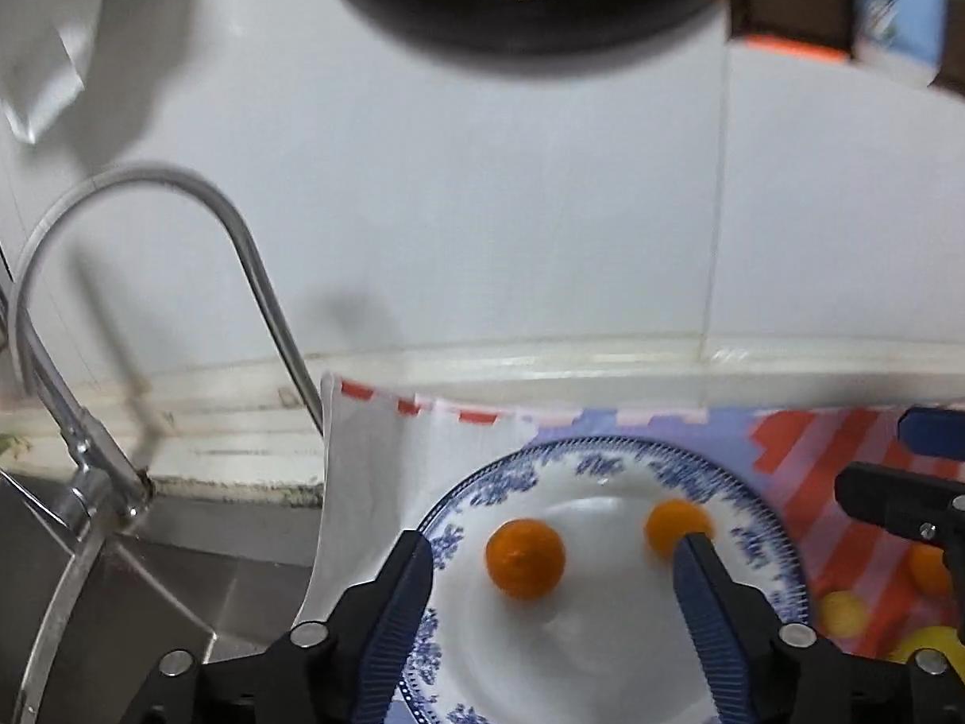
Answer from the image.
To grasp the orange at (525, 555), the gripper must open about 4.0 cm.
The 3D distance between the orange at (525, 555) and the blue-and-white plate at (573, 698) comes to 7.4 cm.
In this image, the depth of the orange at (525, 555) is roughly 22.6 cm.
